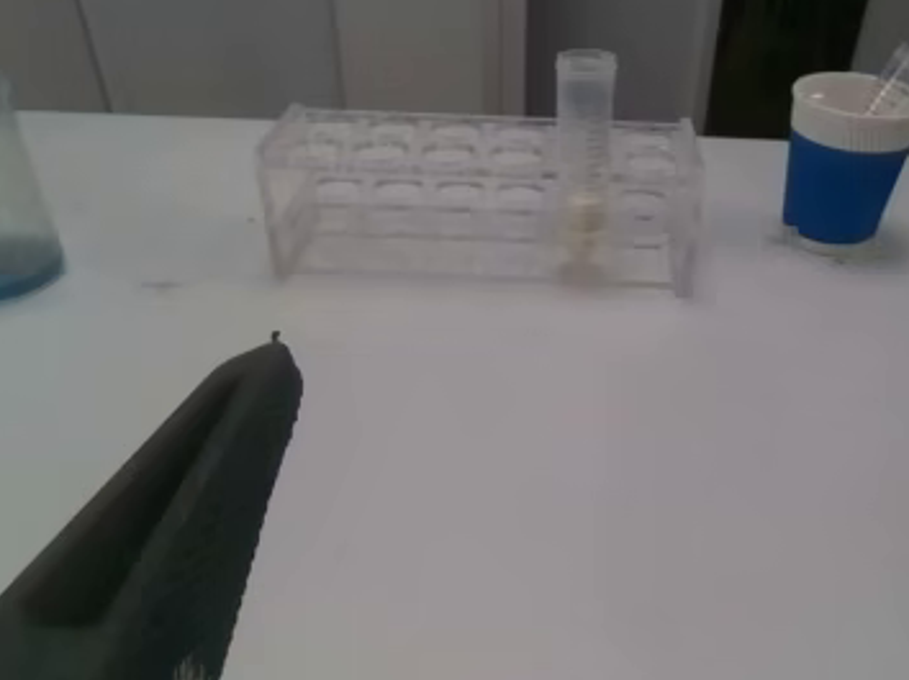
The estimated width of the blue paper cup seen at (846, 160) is 6.4 cm.
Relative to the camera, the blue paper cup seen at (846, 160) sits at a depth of 47.6 cm.
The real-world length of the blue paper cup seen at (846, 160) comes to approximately 10.2 cm.
